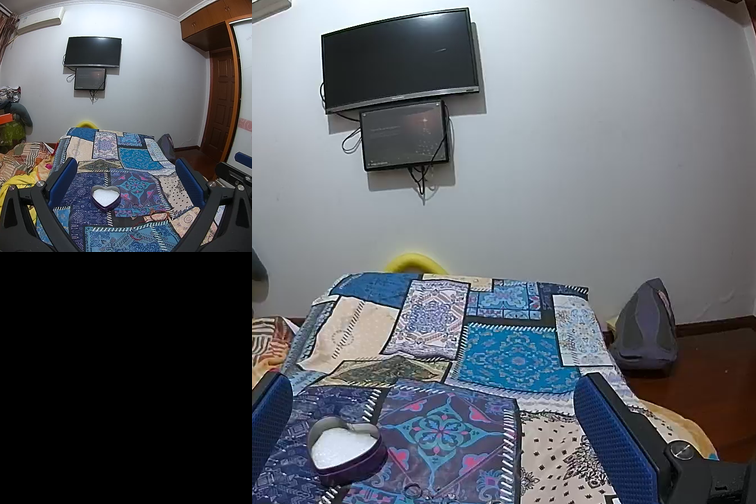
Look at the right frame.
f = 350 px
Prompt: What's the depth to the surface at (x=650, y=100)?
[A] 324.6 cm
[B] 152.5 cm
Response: B

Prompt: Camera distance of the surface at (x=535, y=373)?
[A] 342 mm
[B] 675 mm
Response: B

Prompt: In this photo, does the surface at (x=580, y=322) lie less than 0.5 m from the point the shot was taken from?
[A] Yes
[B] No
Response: B

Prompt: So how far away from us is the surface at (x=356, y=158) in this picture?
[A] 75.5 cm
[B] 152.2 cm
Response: B

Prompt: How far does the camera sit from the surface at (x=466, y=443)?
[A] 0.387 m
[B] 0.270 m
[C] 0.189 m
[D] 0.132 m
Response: A

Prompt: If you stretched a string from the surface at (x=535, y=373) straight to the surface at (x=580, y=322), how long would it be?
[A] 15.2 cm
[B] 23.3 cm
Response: B

